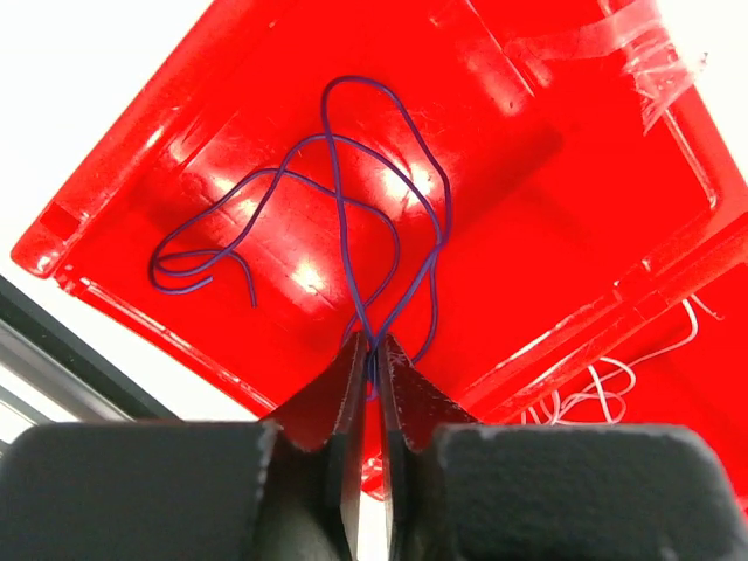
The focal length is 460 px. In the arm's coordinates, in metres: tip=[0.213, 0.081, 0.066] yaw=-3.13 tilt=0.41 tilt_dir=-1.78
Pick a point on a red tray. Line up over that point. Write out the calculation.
Red tray: at (544, 73)
Where the gripper would land: (360, 268)
Offset right in the picture ≈ 0.066 m
Offset up in the picture ≈ 0.076 m
Picture right, in the arm's axes = (cos(yaw), sin(yaw)) = (cos(-3.13), sin(-3.13)) = (-1.000, -0.012)
Picture up, in the arm's axes = (-sin(yaw), cos(yaw)) = (0.012, -1.000)
Move = offset right × picture right + offset up × picture up = 0.066 × (-1.000, -0.012) + 0.076 × (0.012, -1.000) = (-0.065, -0.077) m
New position = tip + move = (0.213, 0.081) + (-0.065, -0.077) = (0.148, 0.004) m
Length of the move = √((-0.065)² + (-0.077)²) = 0.101 m
Lined up already (within 0.02 m)? 0.101 ≥ 0.02, so no
